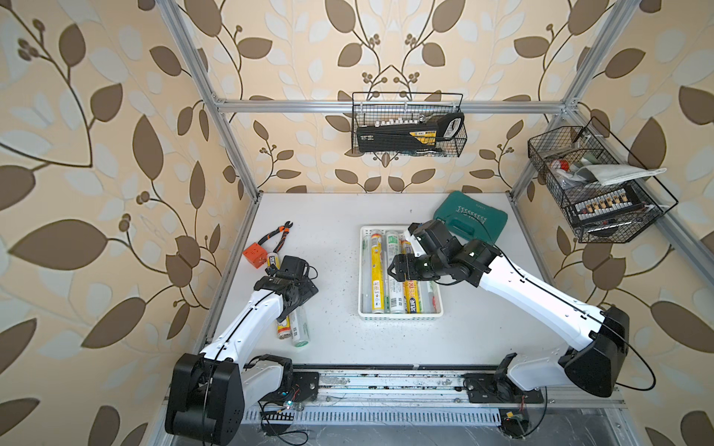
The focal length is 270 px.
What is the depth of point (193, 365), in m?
0.41
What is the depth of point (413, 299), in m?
0.88
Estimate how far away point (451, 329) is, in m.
0.86
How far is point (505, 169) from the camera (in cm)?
115.5
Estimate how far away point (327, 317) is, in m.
0.89
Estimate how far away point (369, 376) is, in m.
0.78
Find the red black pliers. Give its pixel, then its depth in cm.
(285, 229), 109.5 cm
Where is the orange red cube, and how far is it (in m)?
(254, 254), 0.969 m
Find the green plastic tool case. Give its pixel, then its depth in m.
(466, 215), 1.089 m
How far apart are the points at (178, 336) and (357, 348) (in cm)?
51.9
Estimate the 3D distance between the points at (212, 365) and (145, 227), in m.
0.45
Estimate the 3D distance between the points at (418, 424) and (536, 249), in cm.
78.5
